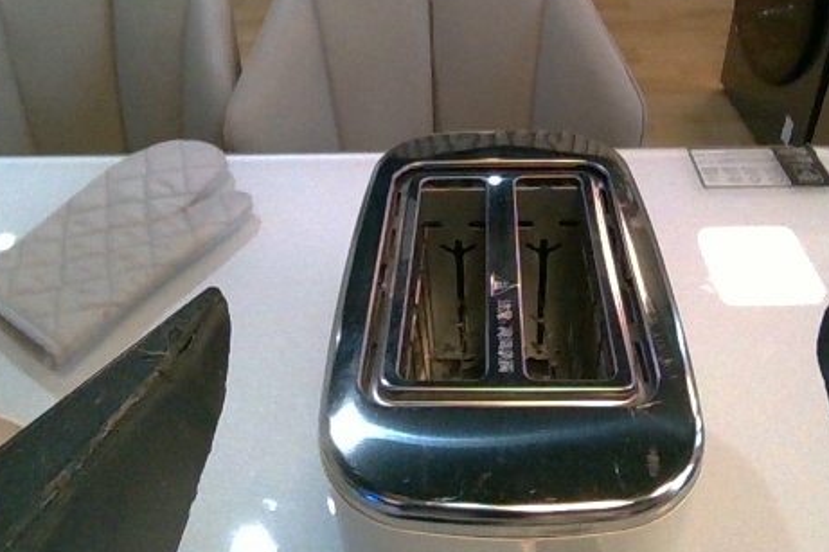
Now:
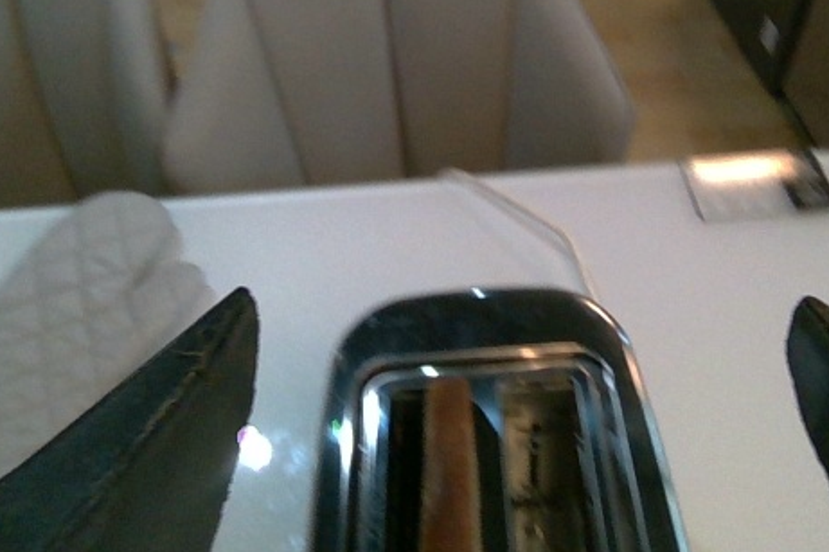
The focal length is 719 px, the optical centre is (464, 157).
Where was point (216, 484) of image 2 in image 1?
on the gripper
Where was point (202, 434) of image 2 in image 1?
on the gripper
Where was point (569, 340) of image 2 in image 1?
[576, 156]
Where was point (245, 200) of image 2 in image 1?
[293, 159]
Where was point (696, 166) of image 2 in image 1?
[702, 151]
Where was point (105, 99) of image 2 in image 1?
[175, 87]
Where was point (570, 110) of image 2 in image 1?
[590, 110]
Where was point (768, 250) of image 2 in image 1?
[766, 213]
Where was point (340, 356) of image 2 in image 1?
[383, 161]
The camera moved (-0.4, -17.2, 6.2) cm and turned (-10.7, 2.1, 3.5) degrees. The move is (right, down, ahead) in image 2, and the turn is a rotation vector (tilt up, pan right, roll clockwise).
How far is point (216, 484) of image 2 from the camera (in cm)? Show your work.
Match in image 1: it moves with the camera, so can't triangulate
Estimated depth ~ 8.7 cm
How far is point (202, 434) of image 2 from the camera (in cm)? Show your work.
Match in image 1: it moves with the camera, so can't triangulate
Estimated depth ~ 8.2 cm
